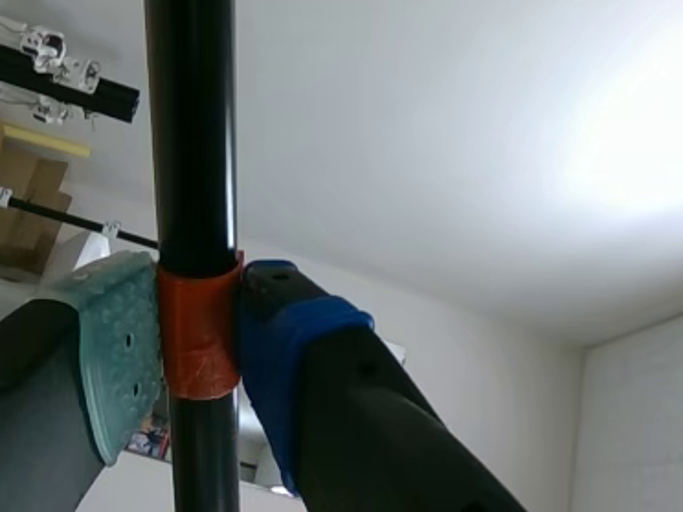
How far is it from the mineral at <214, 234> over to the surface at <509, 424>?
I can't see the mineral here.
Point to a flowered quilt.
This photo doesn't show any flowered quilt.
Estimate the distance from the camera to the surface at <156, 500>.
2.27 metres
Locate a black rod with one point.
<190, 44>
